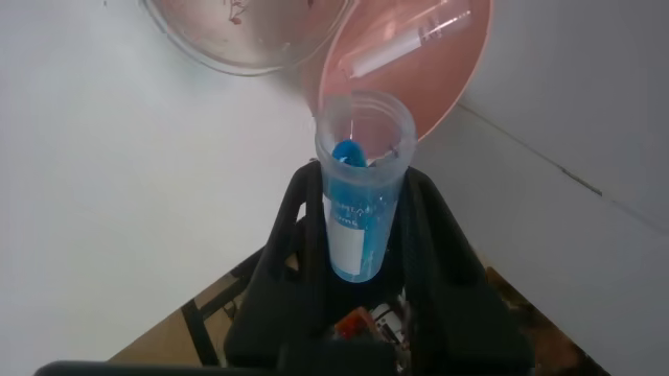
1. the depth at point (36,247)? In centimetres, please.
23.9cm
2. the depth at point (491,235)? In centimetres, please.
58.2cm
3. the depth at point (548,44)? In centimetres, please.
28.6cm
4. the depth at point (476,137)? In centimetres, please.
45.5cm
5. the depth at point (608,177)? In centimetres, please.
31.6cm
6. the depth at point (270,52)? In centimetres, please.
24.6cm
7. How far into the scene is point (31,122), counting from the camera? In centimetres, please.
19.1cm
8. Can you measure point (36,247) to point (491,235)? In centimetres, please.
59.6cm
